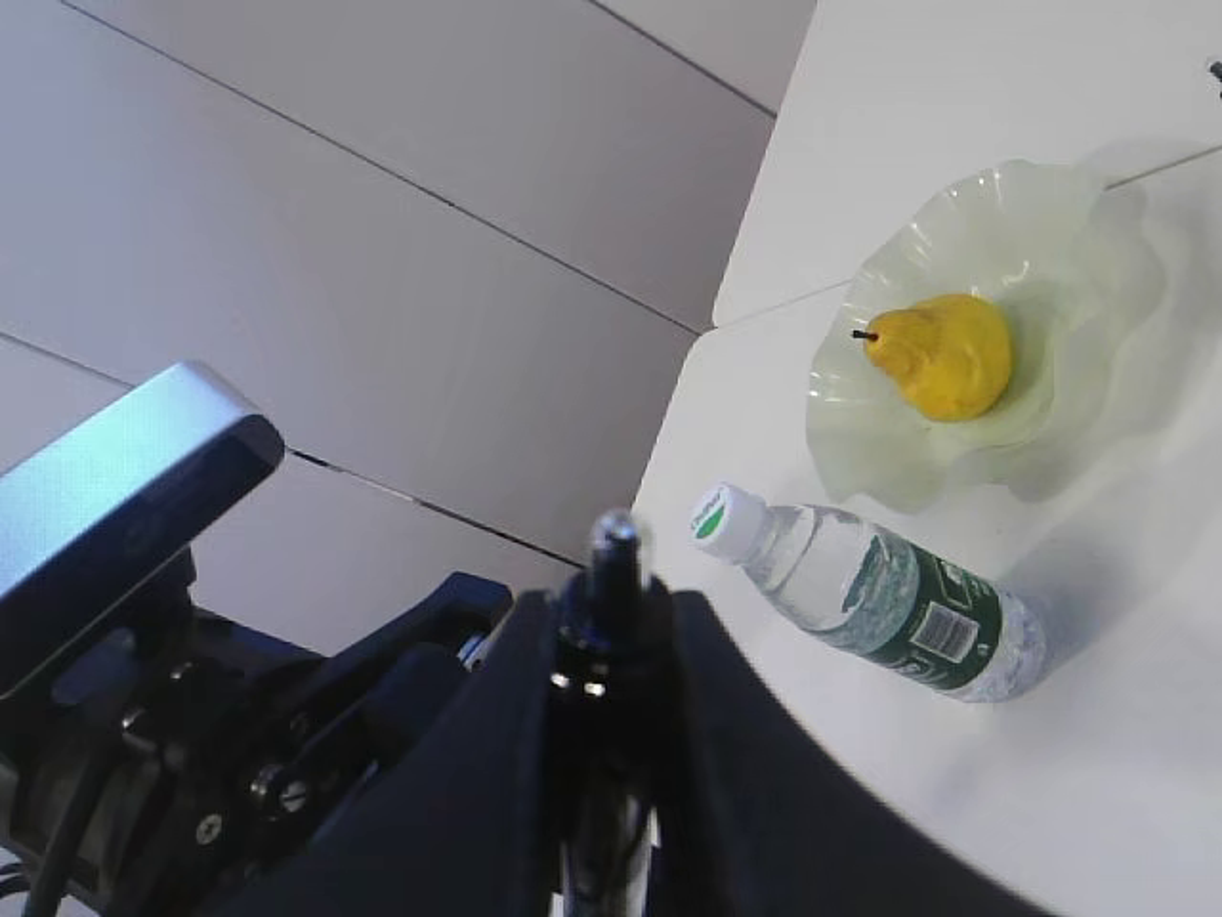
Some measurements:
- What distance is the pear from the camera at? [cm] No need to be exact.
= 52
- Before I pick it up, is the pear wider than 4.1 cm?
= Yes
- Please tell me the depth of the plate as seen from the camera. [cm] No need to be exact.
= 51
